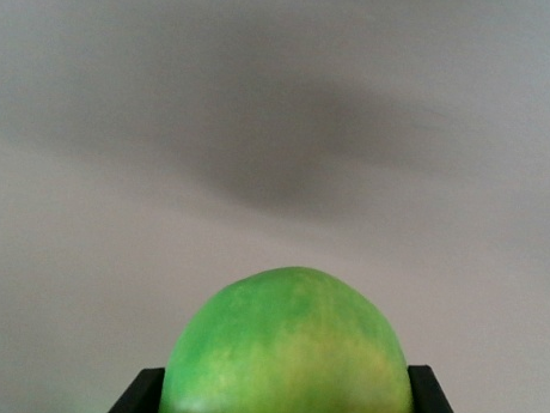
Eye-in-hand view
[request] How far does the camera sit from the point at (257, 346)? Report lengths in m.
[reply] 0.124 meters, roughly.
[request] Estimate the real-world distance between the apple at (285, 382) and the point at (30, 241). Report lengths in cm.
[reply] They're about 41.6 centimeters apart.
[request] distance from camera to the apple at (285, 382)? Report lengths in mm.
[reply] Estimated at 120 millimeters.
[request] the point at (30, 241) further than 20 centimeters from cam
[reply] yes
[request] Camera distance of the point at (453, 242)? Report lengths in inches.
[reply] Roughly 12.4 inches from the viewpoint.
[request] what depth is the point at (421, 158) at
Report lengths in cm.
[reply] Estimated at 28.9 centimeters.
